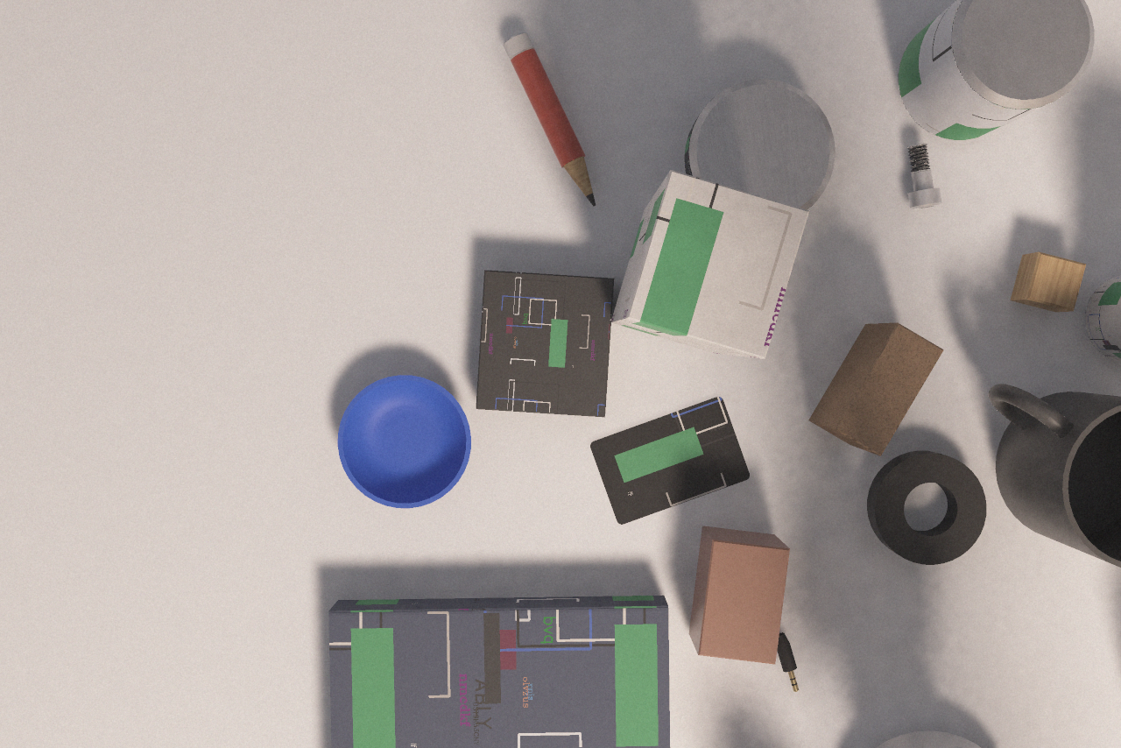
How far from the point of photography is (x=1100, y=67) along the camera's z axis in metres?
0.745

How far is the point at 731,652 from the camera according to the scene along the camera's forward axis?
0.703 m

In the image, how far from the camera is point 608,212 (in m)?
0.748

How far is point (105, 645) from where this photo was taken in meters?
0.756

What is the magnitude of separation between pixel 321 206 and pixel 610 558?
0.910ft

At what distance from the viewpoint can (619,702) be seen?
0.726m

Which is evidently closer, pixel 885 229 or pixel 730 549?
pixel 730 549

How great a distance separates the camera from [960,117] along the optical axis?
68.8cm

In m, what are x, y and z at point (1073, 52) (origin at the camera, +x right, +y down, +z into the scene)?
(0.264, -0.166, 0.636)

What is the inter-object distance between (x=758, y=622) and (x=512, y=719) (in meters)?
0.156

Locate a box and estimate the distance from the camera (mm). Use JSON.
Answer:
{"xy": [876, 385], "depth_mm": 677}

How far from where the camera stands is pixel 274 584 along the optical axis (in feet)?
2.476

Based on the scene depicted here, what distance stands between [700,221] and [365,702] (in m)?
0.357

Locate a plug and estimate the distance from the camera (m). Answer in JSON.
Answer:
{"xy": [787, 659], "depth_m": 0.747}

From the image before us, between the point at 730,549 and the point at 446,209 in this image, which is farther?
the point at 446,209

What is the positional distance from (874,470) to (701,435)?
0.355ft

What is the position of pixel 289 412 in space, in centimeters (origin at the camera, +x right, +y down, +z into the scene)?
(-16.5, 2.4, 75.1)

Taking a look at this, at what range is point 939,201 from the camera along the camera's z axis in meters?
0.731
